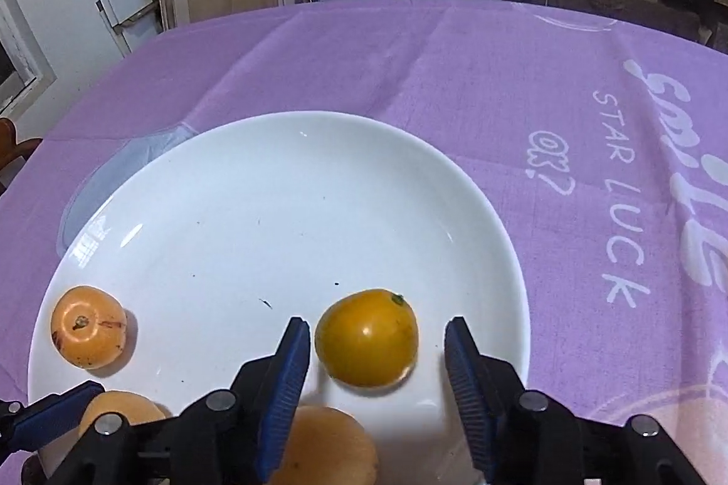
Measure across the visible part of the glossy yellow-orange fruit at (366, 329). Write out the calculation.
Physical span ≈ 3.8 cm
Opposite edges: (366, 289), (366, 390)
Span in pixels = 390 - 289 = 101 px
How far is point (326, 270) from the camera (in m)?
0.189
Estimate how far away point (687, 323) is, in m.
0.144
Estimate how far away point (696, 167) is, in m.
0.204
